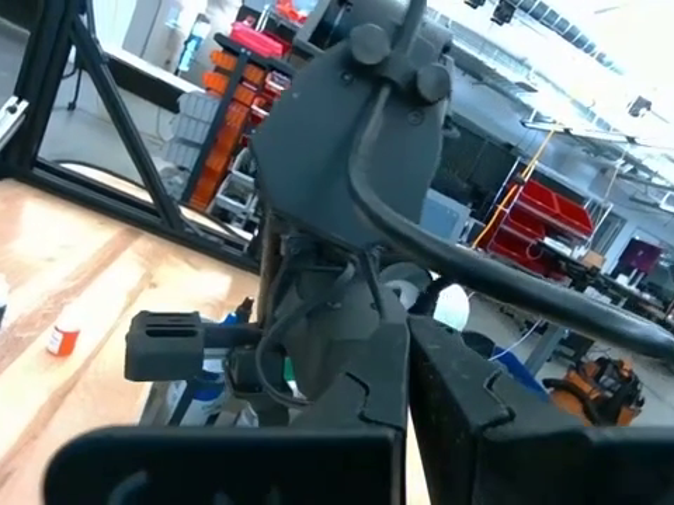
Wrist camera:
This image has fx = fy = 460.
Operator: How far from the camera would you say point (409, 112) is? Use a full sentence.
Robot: Along the camera's viewing axis, point (409, 112) is 15.7 cm out.
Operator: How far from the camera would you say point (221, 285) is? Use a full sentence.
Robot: Along the camera's viewing axis, point (221, 285) is 63.5 cm out.
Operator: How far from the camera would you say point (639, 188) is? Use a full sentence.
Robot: Along the camera's viewing axis, point (639, 188) is 441.6 cm out.
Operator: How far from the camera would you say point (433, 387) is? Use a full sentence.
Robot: Along the camera's viewing axis, point (433, 387) is 7.6 cm out.
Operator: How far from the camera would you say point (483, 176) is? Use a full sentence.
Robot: Along the camera's viewing axis, point (483, 176) is 443.0 cm out.
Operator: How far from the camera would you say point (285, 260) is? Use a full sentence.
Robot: Along the camera's viewing axis, point (285, 260) is 21.6 cm out.
